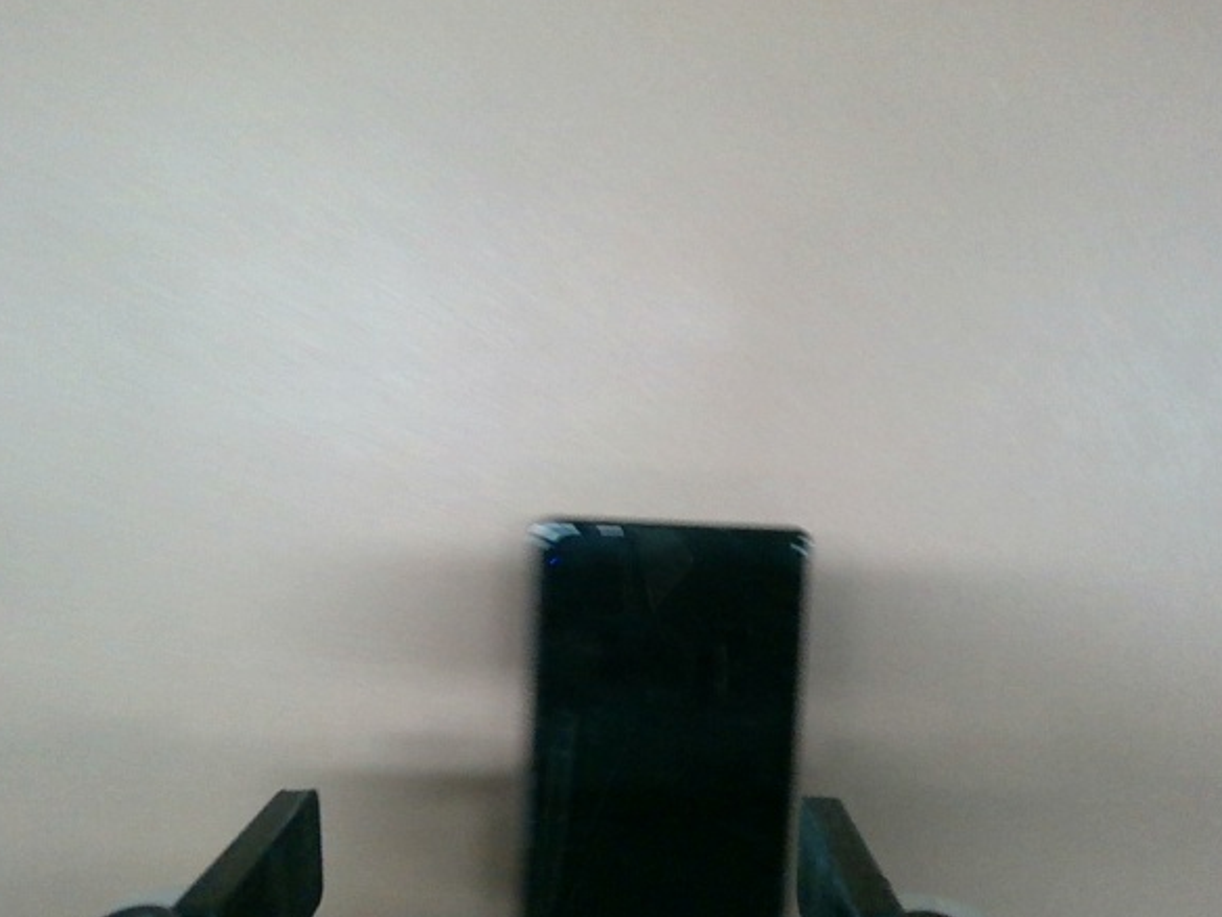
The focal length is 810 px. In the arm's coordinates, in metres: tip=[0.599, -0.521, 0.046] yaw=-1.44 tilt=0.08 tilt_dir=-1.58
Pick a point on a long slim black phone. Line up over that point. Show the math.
Long slim black phone: pixel (664, 761)
Spot straight below the gripper: (562, 798)
Error right in the image ≈ 0.022 m
Error up in the image ≈ 0.007 m
Image right, in the arm's axes = (cos(yaw), sin(yaw)) = (cos(-1.44), sin(-1.44)) = (0.130, -0.991)
Image up, in the arm's axes = (-sin(yaw), cos(yaw)) = (0.991, 0.130)
Move = error right · image right + error up · image up = 0.022 · (0.130, -0.991) + 0.007 · (0.991, 0.130) = (0.010, -0.021) m
Target = tip + move = (0.599, -0.521) + (0.010, -0.021) = (0.609, -0.542) m
Length of the move = √(0.010² + (-0.021)²) = 0.023 m
Already lined up (within 0.02 m)? 0.023 ≥ 0.02, so no
